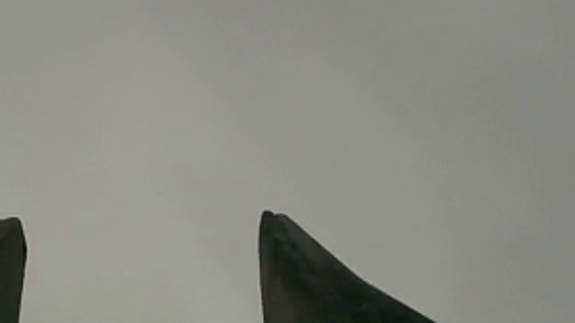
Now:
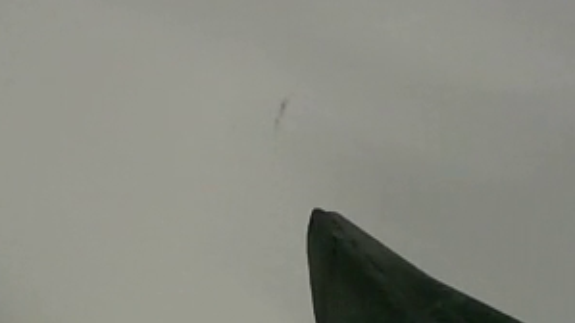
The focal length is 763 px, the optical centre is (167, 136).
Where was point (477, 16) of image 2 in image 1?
out of view
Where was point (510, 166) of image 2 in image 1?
out of view
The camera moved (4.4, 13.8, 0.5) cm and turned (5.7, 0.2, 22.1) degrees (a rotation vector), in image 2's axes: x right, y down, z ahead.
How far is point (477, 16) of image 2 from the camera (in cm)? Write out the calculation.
Same point in image 1: out of view, so can't triangulate
Depth by eye ≈ 26.4 cm
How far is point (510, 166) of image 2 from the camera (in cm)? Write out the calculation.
Same point in image 1: out of view, so can't triangulate
Depth by eye ≈ 23.8 cm
